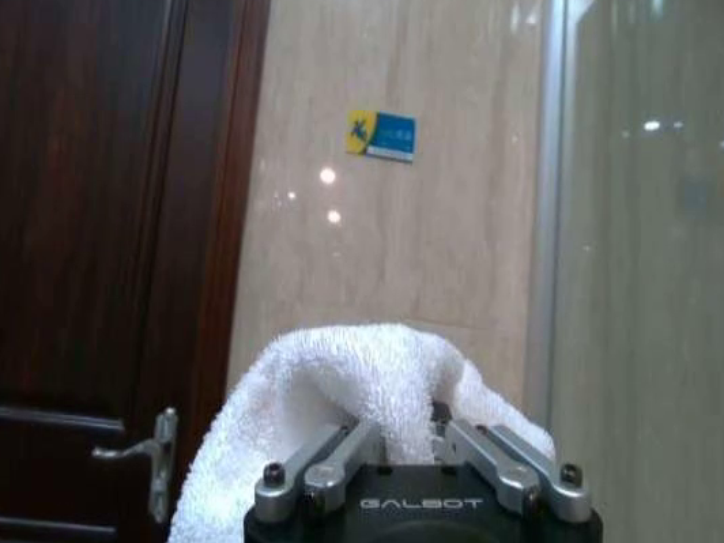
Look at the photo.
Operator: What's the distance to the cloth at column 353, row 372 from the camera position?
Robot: 18.1 centimeters.
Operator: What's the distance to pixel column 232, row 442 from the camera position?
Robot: 17.4 centimeters.
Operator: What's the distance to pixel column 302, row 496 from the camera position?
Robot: 13.5 centimeters.
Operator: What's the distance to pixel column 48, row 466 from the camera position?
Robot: 81.9 centimeters.
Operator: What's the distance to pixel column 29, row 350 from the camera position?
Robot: 83.6 centimeters.
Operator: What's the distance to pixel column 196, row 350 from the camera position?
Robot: 73.6 centimeters.
